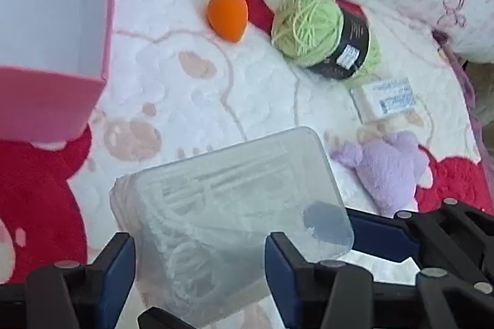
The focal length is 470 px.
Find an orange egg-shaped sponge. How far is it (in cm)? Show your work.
Position in the image: (228, 12)
Edges: (205, 7), (248, 22)
Span in pixels = √((248 - 205)² + (22 - 7)²) = 46 px
Real span ≈ 4.3 cm
Distance = focal length · real span / span in pixels = 470 · 4.3 / 46 = 43.9 cm
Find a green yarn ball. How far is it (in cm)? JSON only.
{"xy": [319, 31], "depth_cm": 42.8}
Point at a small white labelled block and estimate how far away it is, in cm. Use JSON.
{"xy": [388, 100], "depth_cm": 49.3}
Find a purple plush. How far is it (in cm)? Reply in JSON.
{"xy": [388, 169], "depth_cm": 42.9}
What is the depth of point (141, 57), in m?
0.405
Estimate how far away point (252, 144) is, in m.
0.180
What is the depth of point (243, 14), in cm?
43.9
